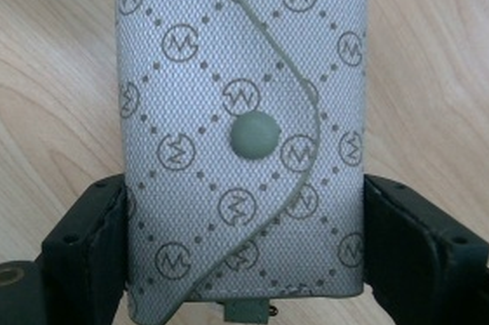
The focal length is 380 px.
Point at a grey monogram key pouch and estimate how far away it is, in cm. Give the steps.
Position in the image: (239, 131)
Endpoints: (124, 147), (361, 147)
Size in pixels = 361 - 124 = 237 px
Physical size ~ 5.4 cm
Distance = focal length * physical size / size in pixels = 380 * 5.4 / 237 = 8.7 cm
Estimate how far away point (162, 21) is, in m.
0.08
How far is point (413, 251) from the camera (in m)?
0.07
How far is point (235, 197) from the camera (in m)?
0.08
